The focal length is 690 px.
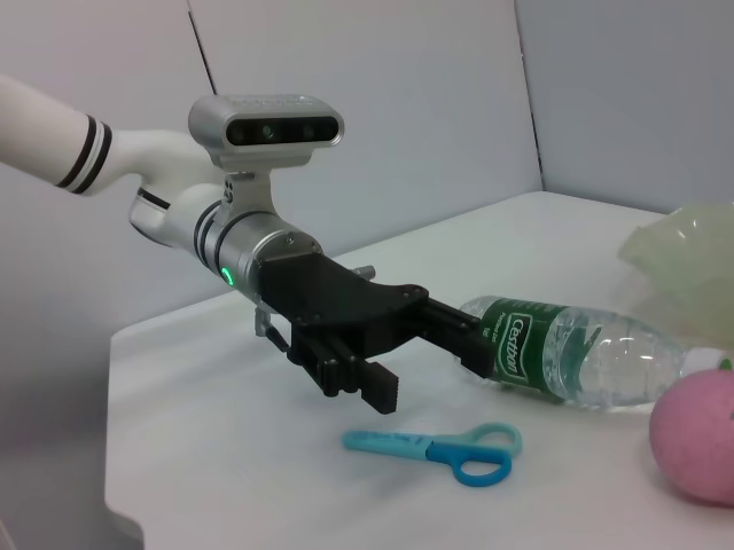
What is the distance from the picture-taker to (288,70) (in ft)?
2.806

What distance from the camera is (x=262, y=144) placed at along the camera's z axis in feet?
1.398

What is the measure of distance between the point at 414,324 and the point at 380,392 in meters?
0.069

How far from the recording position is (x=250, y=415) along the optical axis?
0.549 m

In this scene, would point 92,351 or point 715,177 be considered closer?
point 715,177

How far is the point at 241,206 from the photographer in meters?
0.468

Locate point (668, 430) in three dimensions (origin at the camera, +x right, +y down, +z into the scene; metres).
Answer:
(0.141, 0.074, 0.336)

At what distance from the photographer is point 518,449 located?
16.47 inches

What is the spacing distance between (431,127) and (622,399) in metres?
0.587

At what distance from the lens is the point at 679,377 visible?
1.290ft

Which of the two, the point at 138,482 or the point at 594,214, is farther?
the point at 594,214

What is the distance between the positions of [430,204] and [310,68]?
24.6cm

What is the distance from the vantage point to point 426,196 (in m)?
0.960

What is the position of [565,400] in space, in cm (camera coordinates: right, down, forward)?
(12.7, 8.2, 46.2)

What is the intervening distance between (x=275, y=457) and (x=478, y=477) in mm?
152

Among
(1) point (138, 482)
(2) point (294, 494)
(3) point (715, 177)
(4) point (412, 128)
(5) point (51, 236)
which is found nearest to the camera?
(2) point (294, 494)

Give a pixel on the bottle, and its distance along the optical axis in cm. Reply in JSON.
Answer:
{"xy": [574, 350], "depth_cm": 42.7}

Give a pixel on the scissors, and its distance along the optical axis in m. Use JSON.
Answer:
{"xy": [442, 448], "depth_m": 0.429}

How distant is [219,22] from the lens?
81.6 cm
